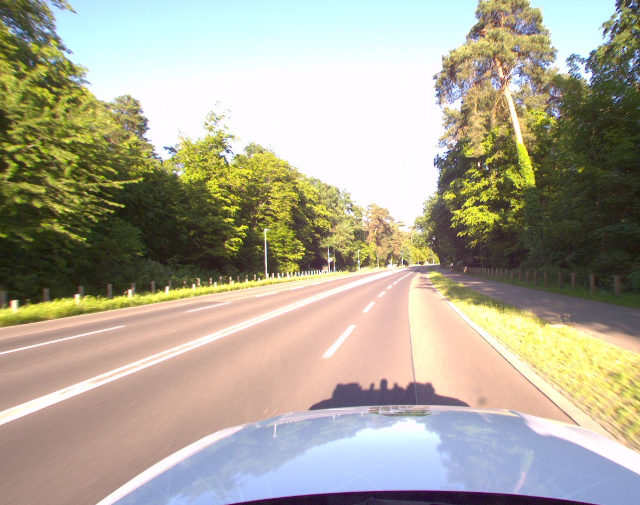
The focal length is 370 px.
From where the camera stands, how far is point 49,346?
318 inches

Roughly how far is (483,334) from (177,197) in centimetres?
3244

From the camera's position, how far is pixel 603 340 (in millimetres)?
5719

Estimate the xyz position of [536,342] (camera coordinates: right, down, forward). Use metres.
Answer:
(3.89, 1.61, 6.04)

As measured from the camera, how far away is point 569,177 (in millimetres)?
13987

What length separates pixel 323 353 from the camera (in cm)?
648

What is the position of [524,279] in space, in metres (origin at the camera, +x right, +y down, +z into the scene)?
(13.51, 1.75, 22.43)

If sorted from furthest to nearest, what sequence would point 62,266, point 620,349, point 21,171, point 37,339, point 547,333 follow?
point 62,266 > point 21,171 > point 37,339 > point 547,333 > point 620,349

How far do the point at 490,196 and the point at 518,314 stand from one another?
88.7 feet

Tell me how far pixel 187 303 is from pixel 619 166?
17.9 m

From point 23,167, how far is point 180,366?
15.3 m

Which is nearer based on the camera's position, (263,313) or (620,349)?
(620,349)

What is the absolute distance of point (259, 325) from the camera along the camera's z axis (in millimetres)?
9741

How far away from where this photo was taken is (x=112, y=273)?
989 inches

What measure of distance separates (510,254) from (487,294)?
2286 cm

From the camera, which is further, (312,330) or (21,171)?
(21,171)

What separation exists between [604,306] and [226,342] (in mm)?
10321

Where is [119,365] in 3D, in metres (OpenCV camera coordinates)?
(-3.01, 1.74, 6.49)

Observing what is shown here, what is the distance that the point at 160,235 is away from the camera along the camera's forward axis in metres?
33.6

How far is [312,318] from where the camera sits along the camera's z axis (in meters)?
10.9

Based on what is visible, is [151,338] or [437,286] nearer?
[151,338]

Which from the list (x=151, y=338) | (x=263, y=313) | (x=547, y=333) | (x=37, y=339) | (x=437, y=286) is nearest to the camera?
(x=547, y=333)

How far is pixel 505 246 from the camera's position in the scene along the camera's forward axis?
34995 millimetres
